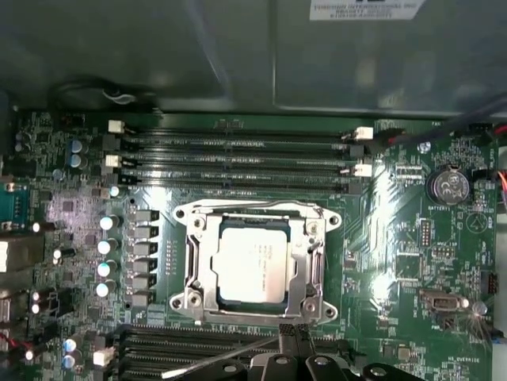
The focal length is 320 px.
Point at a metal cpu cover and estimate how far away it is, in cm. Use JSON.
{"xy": [256, 253], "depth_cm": 18.4}
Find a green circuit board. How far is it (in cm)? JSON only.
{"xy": [400, 245], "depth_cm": 18.8}
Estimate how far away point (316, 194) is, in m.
0.191
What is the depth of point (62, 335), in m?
0.200
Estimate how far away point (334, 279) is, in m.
0.189
